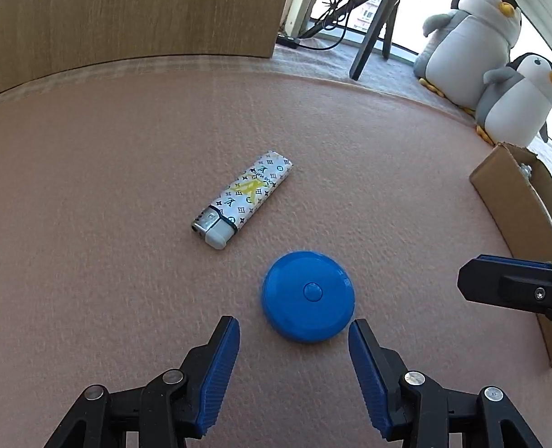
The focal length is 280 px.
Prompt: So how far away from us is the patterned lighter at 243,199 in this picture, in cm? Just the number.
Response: 16.5

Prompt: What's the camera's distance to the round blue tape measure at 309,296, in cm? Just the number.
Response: 13.6

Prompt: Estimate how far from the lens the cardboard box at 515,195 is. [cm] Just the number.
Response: 21.1

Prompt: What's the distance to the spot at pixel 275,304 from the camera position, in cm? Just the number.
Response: 13.1

